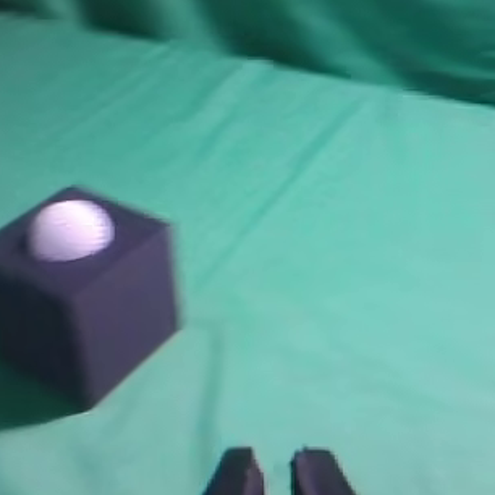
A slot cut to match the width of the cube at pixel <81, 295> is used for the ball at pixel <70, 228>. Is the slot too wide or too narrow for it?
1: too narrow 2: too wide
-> 2
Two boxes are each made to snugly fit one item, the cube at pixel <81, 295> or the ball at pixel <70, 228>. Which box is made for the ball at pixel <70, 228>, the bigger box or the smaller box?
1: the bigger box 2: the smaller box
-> 2
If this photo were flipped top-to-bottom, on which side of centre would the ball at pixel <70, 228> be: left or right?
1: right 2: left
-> 2
